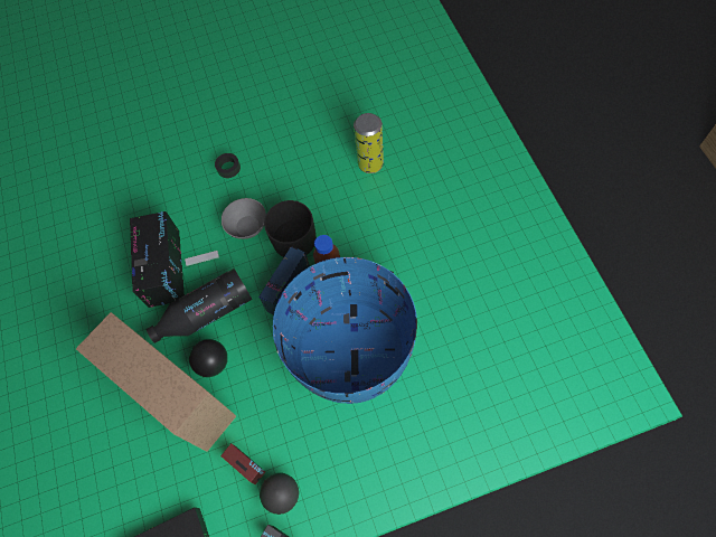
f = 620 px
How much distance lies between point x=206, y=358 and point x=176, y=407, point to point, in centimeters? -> 15
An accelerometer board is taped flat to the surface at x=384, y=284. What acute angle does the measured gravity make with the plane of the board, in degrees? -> 6
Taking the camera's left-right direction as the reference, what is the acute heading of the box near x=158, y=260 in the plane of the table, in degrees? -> 79
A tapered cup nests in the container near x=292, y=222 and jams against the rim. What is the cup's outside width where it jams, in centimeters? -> 9
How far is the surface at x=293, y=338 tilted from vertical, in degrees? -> 11
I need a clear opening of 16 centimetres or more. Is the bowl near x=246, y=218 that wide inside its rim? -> no
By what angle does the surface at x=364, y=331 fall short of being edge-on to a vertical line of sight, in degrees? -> 90
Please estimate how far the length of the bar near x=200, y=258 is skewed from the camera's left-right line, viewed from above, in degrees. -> 15
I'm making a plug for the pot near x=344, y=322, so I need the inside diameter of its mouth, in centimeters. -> 22
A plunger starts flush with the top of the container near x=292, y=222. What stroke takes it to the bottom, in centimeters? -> 7
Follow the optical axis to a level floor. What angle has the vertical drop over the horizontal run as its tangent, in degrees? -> 65
